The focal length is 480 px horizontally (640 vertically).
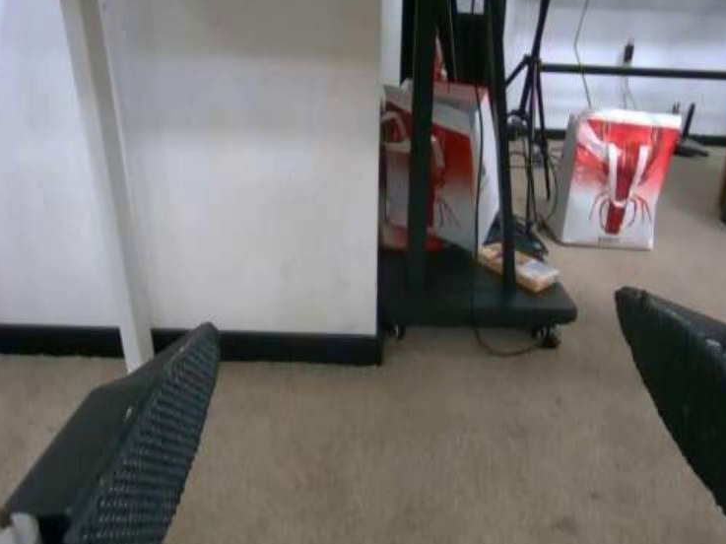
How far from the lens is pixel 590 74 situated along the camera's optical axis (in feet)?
8.800

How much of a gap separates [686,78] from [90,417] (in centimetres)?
333.4

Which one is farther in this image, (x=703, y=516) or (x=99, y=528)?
(x=703, y=516)

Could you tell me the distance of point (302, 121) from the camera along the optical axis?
0.811 m

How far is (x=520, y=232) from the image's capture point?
51.06 inches

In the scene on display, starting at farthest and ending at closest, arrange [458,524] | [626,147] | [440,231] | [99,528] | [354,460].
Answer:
1. [626,147]
2. [440,231]
3. [354,460]
4. [458,524]
5. [99,528]

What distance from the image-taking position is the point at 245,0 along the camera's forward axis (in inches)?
29.75

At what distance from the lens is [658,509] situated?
671 mm

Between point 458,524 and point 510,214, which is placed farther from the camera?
point 510,214

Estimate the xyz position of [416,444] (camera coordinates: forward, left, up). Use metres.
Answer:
(0.768, -0.088, -0.210)

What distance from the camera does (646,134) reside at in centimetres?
137.3

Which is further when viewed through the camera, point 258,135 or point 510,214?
point 510,214

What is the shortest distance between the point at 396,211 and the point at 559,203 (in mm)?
665

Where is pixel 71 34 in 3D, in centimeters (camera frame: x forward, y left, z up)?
(72.1, 43.2, 26.5)

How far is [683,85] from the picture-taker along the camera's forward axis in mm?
2715

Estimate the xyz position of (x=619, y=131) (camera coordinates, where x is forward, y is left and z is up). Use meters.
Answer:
(1.381, -0.754, 0.307)

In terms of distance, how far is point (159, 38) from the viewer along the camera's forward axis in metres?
0.774

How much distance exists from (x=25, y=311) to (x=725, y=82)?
3.391 meters

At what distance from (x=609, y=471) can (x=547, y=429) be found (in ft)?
0.349

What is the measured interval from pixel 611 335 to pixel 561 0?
2.109 meters

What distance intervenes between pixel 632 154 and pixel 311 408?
1.129 meters

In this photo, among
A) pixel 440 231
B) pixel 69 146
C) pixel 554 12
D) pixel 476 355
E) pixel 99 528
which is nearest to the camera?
pixel 99 528

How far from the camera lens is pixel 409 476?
718 mm
